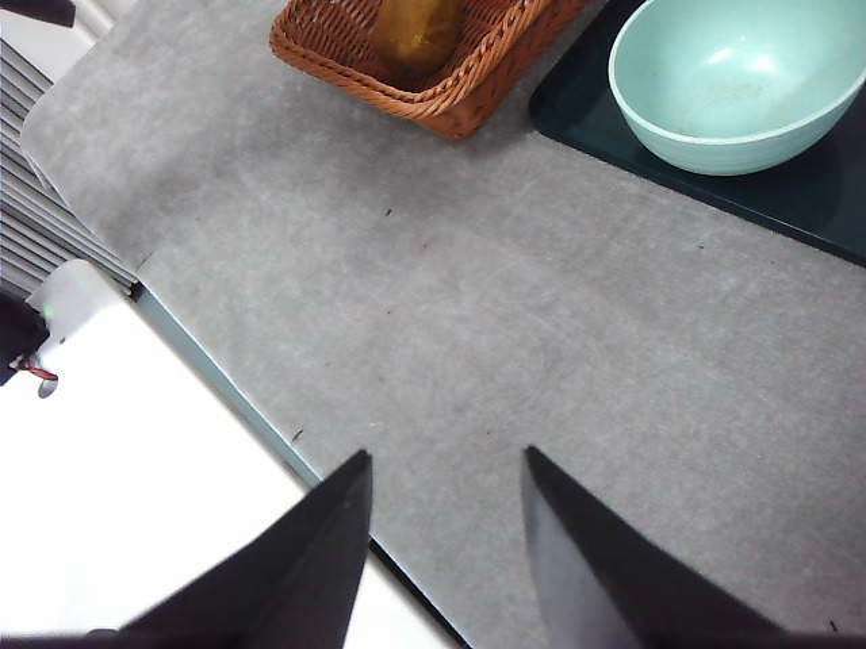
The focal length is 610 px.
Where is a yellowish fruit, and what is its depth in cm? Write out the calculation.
Location: (417, 33)
Edge pixels: (371, 39), (456, 39)
Span in pixels = 456 - 371 = 85 px
True span ≈ 5.9 cm
Distance = focal length × true span / span in pixels = 610 × 5.9 / 85 = 42.3 cm
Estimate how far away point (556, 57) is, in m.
0.415
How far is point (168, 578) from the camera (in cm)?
34.8
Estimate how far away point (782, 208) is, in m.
0.310
